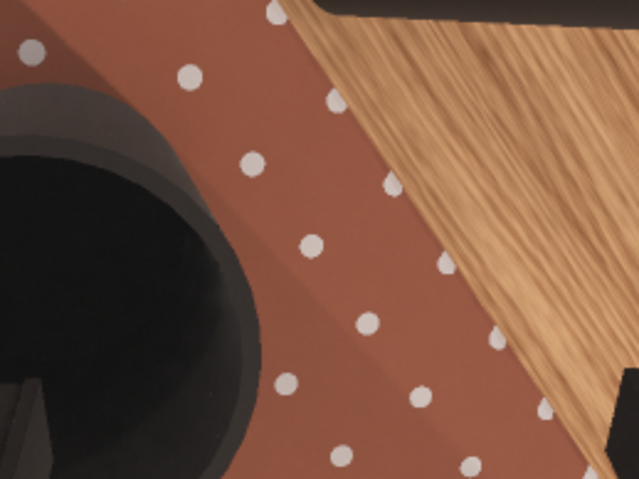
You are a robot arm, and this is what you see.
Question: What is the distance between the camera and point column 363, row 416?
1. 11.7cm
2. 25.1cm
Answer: 2

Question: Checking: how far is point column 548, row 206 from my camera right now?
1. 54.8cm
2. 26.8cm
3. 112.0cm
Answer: 3

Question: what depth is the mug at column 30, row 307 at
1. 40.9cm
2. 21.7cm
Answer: 2

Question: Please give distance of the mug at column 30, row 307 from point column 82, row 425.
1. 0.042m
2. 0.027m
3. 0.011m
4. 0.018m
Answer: 1

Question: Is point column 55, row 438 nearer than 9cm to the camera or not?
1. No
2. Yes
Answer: 1

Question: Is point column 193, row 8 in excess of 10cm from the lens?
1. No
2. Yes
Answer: 2

